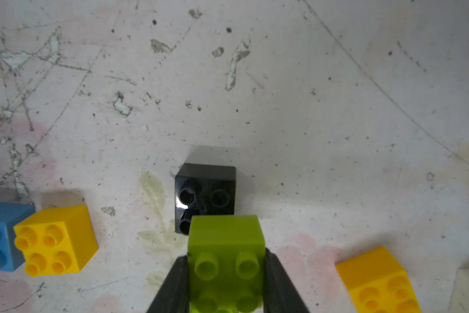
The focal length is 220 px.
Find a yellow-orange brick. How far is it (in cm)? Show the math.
Pixel: (374, 278)
Opposite edges: (354, 303), (409, 280)
Size in pixels = √((409 - 354)² + (303 - 280)²) = 60 px
Real size ≈ 3.1 cm
Distance from the camera = focal length · real size / size in pixels = 220 · 3.1 / 60 = 11.4 cm
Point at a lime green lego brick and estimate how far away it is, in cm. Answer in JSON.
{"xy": [227, 240], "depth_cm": 9.0}
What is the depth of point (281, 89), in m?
0.119
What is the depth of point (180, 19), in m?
0.114
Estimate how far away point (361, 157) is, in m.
0.125
